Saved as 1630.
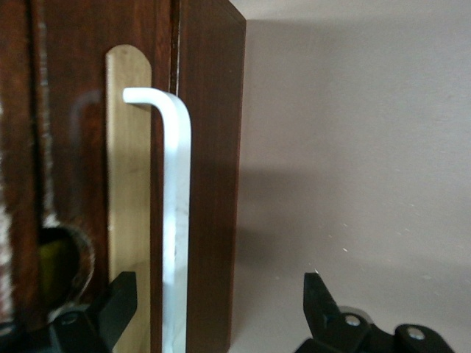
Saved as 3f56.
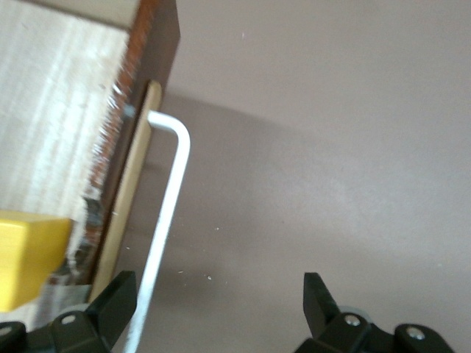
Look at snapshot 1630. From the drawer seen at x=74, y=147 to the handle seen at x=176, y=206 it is 51 mm.
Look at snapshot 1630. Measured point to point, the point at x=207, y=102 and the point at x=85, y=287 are 147 mm apart.
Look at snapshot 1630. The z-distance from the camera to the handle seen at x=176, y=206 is 135 mm.
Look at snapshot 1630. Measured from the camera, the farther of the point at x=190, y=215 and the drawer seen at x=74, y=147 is the point at x=190, y=215.
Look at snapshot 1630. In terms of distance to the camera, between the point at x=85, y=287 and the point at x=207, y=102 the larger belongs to the point at x=207, y=102.
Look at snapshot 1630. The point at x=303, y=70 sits 254 mm from the camera.
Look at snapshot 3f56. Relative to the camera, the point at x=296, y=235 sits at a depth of 329 mm.
